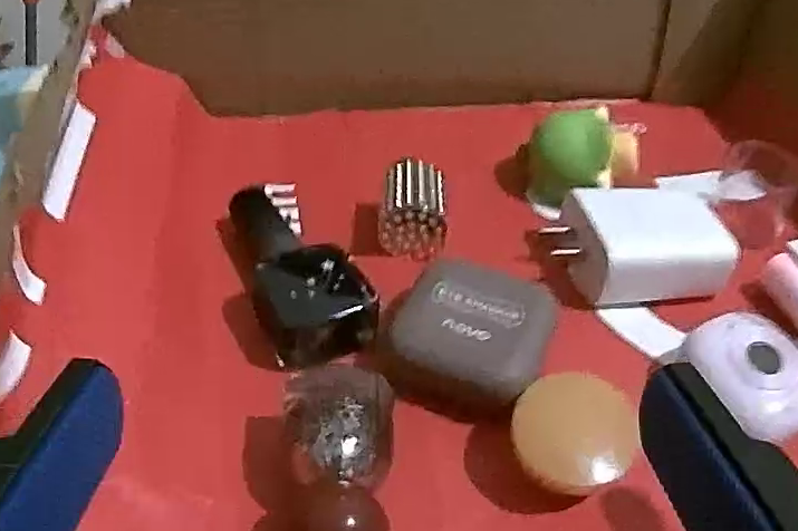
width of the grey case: 4.8 centimeters.
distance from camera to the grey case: 20.1 centimeters.
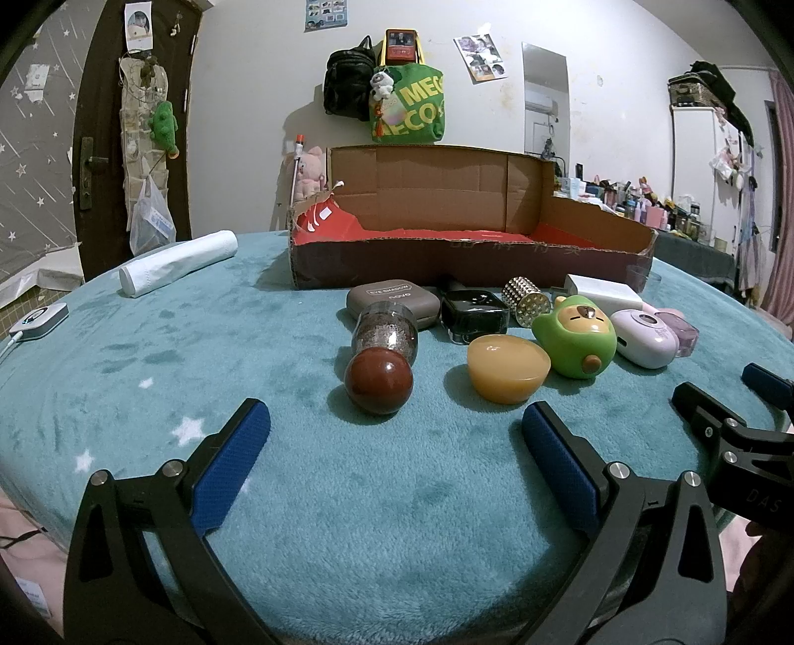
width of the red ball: 2.5 centimeters.
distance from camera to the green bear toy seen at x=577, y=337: 12.3 centimeters.
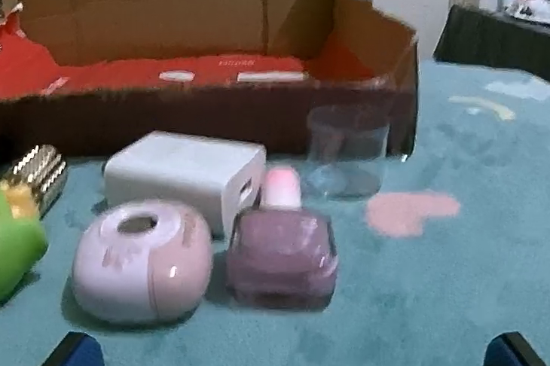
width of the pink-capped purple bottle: 3.3 centimeters.
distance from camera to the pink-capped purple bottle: 14.4 centimeters.
